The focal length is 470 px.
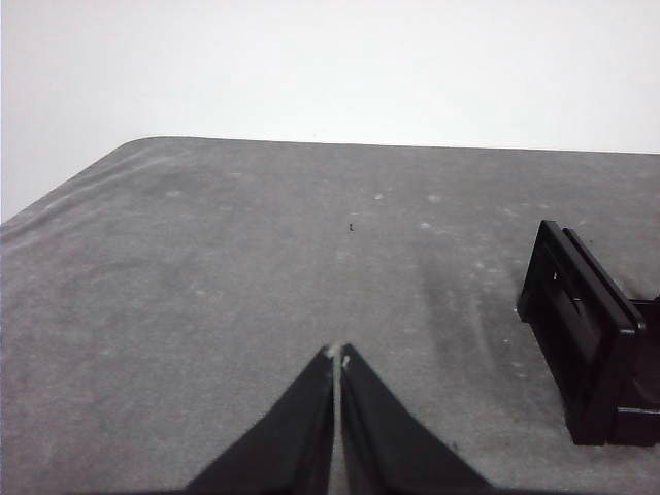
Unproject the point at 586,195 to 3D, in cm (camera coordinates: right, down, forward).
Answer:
(29.7, -6.3, 56.3)

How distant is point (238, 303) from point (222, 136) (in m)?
0.440

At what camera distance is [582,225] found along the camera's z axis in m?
0.492

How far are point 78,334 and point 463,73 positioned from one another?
0.581 metres

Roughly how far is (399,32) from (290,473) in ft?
2.195

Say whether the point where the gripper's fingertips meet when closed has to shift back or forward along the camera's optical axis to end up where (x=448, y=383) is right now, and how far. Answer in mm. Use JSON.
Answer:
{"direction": "forward", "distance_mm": 172}

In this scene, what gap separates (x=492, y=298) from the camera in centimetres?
37.5

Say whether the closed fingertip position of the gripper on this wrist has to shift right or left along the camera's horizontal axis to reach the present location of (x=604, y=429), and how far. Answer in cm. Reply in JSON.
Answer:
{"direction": "right", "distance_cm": 14.1}

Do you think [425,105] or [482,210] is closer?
[482,210]

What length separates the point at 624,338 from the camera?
0.221 m

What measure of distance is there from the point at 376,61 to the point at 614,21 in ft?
1.039

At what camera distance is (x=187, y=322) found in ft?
1.133

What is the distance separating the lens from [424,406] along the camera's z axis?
278 millimetres

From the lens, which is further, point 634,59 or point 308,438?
point 634,59

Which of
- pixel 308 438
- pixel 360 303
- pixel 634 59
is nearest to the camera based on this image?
pixel 308 438

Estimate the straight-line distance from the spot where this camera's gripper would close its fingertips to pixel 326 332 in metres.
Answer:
0.215

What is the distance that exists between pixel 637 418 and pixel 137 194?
0.520m

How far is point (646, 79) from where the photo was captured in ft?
2.152

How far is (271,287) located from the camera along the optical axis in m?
0.386

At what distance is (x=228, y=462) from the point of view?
0.073 m

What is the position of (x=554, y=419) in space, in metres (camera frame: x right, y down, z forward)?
(0.125, 0.099, 0.272)

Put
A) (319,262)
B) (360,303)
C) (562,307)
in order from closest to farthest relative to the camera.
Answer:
1. (562,307)
2. (360,303)
3. (319,262)

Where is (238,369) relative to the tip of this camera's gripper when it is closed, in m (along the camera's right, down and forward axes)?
(-0.065, 0.049, 0.180)

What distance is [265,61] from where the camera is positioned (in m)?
0.674

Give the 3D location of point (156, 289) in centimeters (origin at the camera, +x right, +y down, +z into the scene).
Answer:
(-14.7, 3.4, 38.2)

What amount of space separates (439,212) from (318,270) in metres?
0.178

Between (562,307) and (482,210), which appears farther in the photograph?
(482,210)
